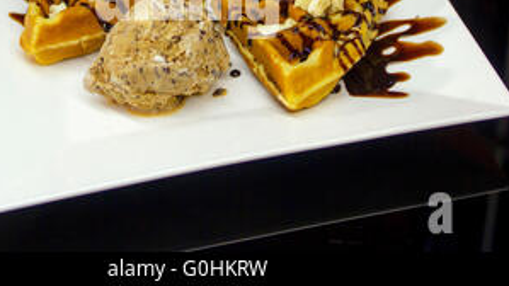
Prompt: What's the distance from my viewpoint to the white square plate at pixel (242,125)? (Unit: cm) Reply in plain English.
Response: From the lens, the white square plate at pixel (242,125) is about 59.9 cm away.

Prompt: How far apart, point to point, are the scoop of ice cream at pixel (159,55) and the surface at (118,62)? (Unit: cm) Reply in plain English.
Response: The 3D distance between the scoop of ice cream at pixel (159,55) and the surface at (118,62) comes to 2.0 cm.

Prompt: Camera distance of the scoop of ice cream at pixel (159,55)? (Unit: cm) Reply in plain English.
Response: The scoop of ice cream at pixel (159,55) appears at a camera distance of 60.4 cm.

Prompt: In this image, is the waffle at pixel (305,19) over 29 cm away from the camera?
Response: Yes

Prompt: How far does the surface at (118,62) lie from the point of view of this shot? (Unit: cm) Reply in plain English.
Response: The distance from the camera to the surface at (118,62) is 60.7 cm.

Prompt: please estimate depth for the surface at (116,50)
(Unit: cm) Reply in plain English.
Response: The image puts the surface at (116,50) at a depth of 61.2 cm.

Prompt: Between the white square plate at pixel (242,125) and the waffle at pixel (305,19), what's the distance? (Unit: cm) Reply in plain English.
Response: The real-world distance between the white square plate at pixel (242,125) and the waffle at pixel (305,19) is approximately 7.6 cm.

